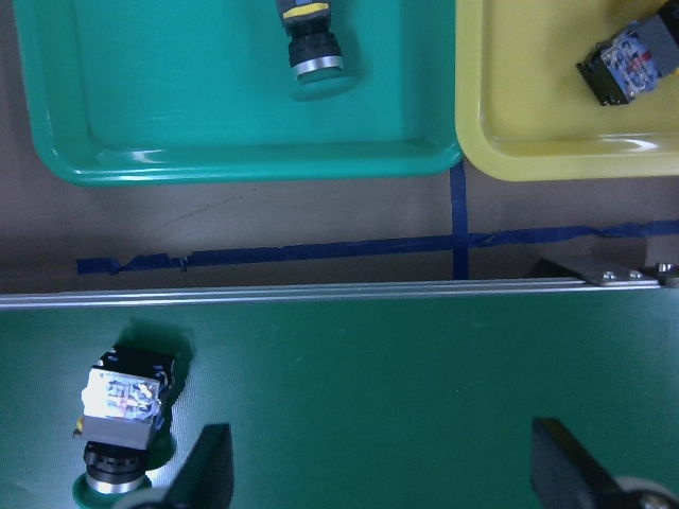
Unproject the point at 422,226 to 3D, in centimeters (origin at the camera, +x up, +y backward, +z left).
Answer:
(1.8, -32.0, -5.2)

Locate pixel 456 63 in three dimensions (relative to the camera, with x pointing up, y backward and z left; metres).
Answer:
(0.106, -0.272, -0.063)

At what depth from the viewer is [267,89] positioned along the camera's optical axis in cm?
29.9

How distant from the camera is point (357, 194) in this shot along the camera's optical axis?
31.4 cm

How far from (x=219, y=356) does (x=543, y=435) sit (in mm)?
176

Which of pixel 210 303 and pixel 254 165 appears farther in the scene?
pixel 254 165

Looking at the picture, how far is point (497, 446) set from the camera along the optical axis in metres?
0.278

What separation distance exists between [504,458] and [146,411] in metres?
0.197

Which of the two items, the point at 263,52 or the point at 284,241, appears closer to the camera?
the point at 263,52

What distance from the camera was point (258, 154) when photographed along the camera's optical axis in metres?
0.294

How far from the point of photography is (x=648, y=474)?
284 mm

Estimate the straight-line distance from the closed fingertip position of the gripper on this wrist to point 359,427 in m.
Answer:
0.120

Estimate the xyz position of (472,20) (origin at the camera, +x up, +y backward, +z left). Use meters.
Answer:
(0.127, -0.266, -0.071)

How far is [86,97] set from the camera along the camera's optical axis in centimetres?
29.6

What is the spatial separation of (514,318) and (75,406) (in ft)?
0.788

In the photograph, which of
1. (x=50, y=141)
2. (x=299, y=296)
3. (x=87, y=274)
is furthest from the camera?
(x=87, y=274)

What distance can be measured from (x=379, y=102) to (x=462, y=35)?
60mm

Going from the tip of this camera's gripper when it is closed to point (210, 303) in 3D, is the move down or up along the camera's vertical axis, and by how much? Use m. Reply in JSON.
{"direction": "up", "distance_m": 0.032}

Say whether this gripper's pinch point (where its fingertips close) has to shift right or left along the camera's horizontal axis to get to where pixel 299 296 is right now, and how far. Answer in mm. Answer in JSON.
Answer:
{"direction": "left", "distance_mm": 34}

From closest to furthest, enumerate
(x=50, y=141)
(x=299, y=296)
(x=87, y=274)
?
(x=299, y=296) → (x=50, y=141) → (x=87, y=274)

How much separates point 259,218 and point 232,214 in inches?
0.67

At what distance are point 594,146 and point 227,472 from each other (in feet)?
0.901

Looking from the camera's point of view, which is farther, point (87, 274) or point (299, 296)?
point (87, 274)

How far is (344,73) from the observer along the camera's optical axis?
298 mm

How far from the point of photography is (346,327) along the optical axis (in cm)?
26.1

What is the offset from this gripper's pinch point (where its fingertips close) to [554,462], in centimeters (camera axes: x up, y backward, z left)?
(0.3, 3.2, -4.4)

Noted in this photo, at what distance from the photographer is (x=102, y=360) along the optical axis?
25.1cm
